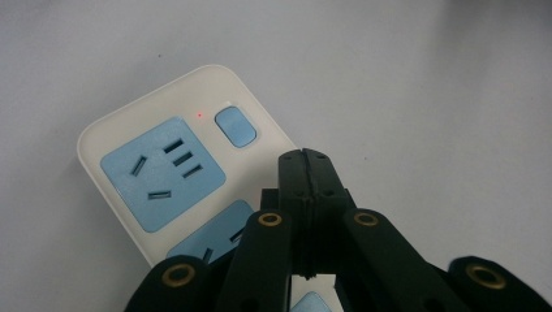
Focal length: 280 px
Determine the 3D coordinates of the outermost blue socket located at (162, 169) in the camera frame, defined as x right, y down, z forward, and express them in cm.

(-4.3, 0.5, 10.6)

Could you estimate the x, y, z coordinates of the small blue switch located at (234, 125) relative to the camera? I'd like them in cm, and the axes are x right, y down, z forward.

(-1.7, -1.3, 11.8)

